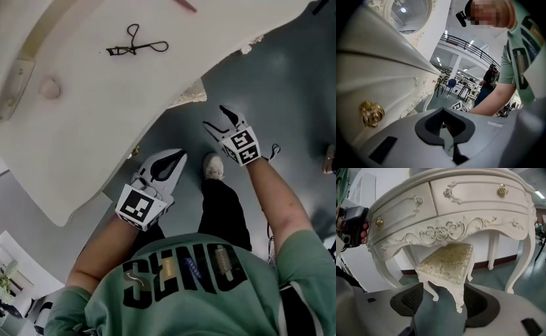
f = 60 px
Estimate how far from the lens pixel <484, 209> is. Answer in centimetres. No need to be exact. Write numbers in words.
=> Thirteen centimetres
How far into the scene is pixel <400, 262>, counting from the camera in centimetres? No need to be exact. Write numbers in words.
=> Eighty-four centimetres
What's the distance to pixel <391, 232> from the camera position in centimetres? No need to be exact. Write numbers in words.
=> Eighteen centimetres
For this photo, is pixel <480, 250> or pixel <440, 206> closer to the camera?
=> Pixel <440, 206>
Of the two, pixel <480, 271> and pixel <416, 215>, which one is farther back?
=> Pixel <480, 271>
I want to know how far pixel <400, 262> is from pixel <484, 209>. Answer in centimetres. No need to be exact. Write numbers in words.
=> One hundred nine centimetres
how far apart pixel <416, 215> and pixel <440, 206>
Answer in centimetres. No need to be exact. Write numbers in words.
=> Eight centimetres
